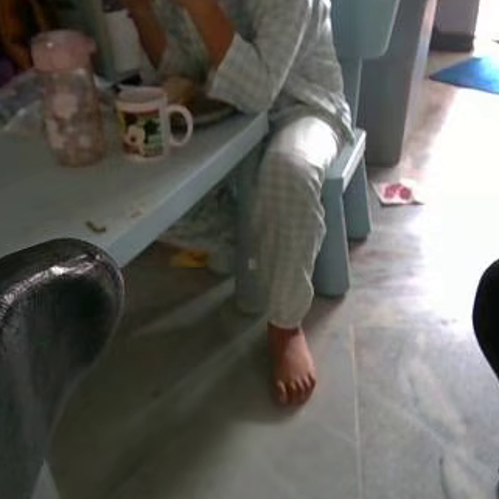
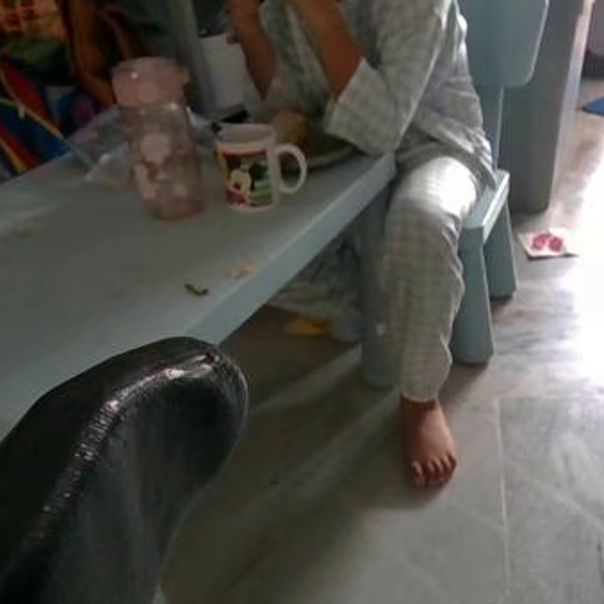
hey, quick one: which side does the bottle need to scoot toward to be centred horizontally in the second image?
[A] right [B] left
[A]

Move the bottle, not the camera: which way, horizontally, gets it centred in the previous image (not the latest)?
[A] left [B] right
[B]

